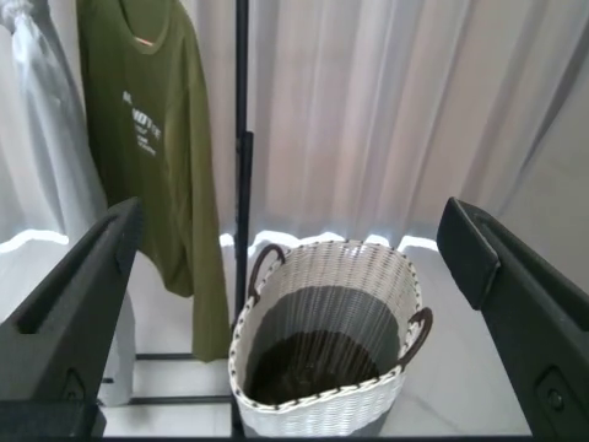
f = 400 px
Which of the surface at (584,231) and the surface at (115,119) is at the greater distance from the camera?
1) the surface at (584,231) 2) the surface at (115,119)
Answer: 1)
What distance separates the surface at (268,194) from the camera?
1) 83 centimetres 2) 162 centimetres 3) 43 centimetres
Answer: 2)
Compared with the surface at (567,21), is the surface at (54,103) closer to the camera?
1) No 2) Yes
Answer: 2)
Could you estimate how far the surface at (309,146) is from the camera?
1) 667 centimetres 2) 249 centimetres 3) 152 centimetres 4) 407 centimetres
Answer: 3)
For the log: distance between the surface at (567,21) and the surface at (331,49)?
1) 160 centimetres 2) 110 centimetres 3) 75 centimetres
Answer: 3)
